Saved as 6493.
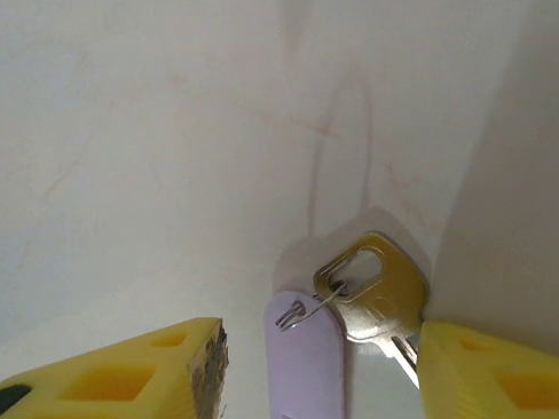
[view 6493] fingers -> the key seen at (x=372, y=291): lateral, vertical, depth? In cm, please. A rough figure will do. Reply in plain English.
Using the gripper's own axes, the move from the fingertips to the key seen at (x=372, y=291) is 1 cm to the right, 1 cm up and 1 cm forward.

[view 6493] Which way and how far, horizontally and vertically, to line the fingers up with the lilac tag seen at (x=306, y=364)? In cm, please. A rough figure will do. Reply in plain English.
You point straight at the lilac tag seen at (x=306, y=364) after moving 0 cm to the left and 2 cm down.

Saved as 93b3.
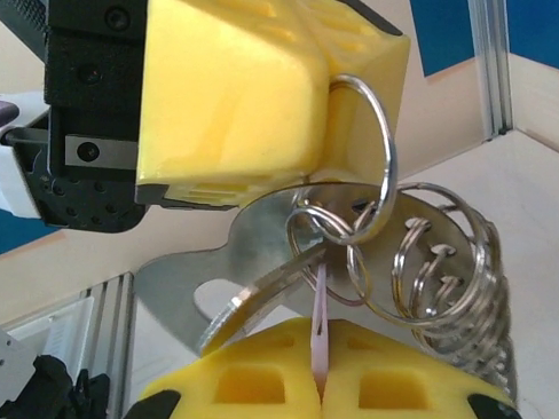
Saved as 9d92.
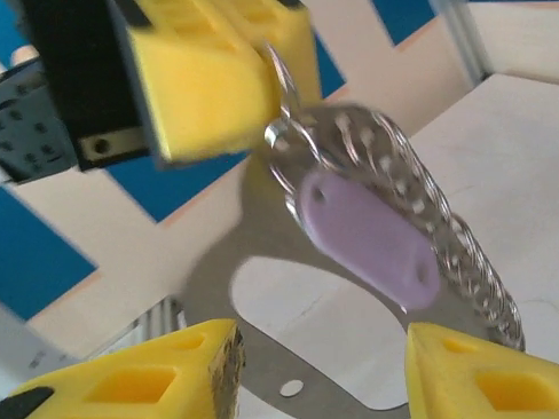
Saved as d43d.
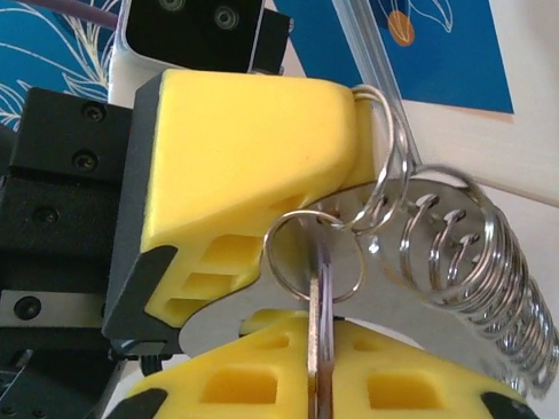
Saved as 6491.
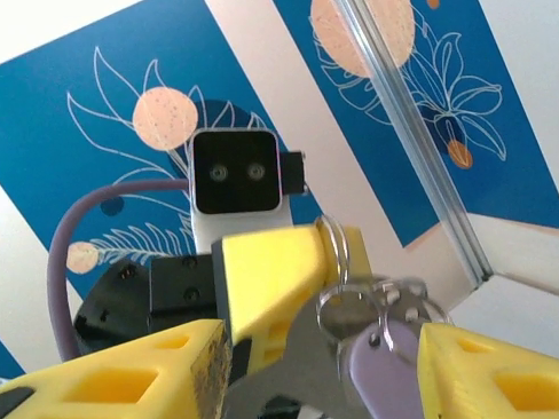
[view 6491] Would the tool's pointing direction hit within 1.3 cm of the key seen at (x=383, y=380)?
No.

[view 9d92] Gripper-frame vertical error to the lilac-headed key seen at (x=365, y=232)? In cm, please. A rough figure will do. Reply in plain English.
In the tool frame, the up-or-down offset from the tool line to the lilac-headed key seen at (x=365, y=232) is 1 cm up.

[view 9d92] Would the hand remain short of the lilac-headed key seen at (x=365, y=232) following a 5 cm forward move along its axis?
No.

